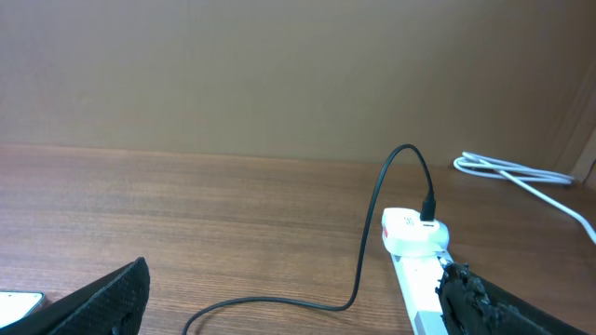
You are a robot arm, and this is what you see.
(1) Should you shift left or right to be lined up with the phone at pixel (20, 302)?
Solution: left
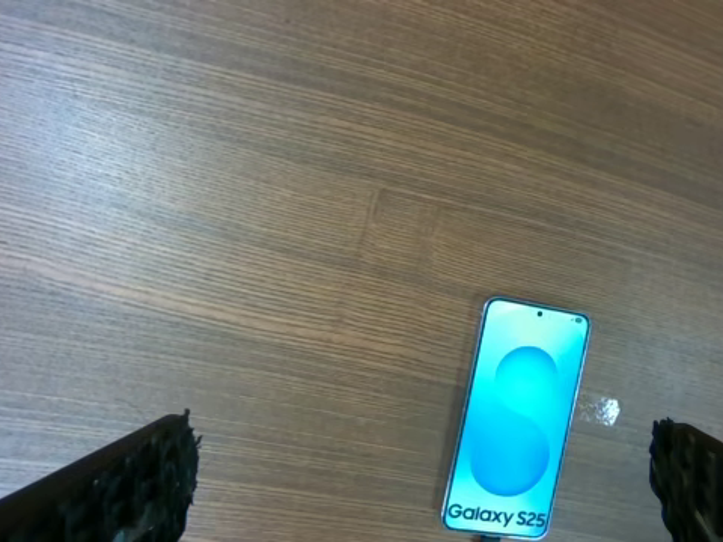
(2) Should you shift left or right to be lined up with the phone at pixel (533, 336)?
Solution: right
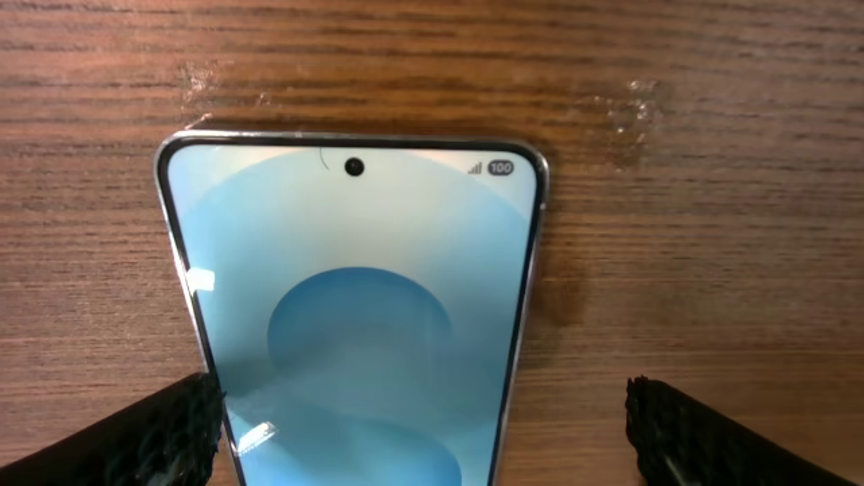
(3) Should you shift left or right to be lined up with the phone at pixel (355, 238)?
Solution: left
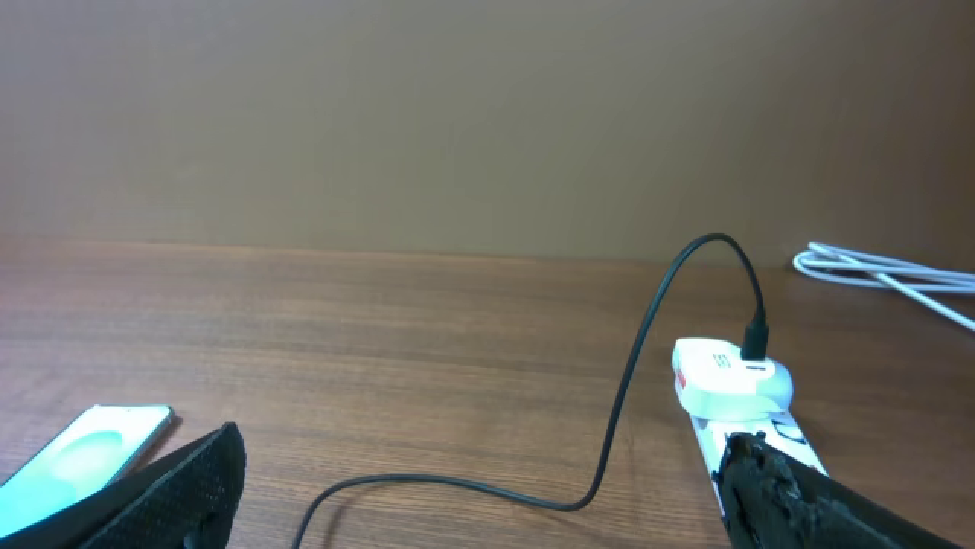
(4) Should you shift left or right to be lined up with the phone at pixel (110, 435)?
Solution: left
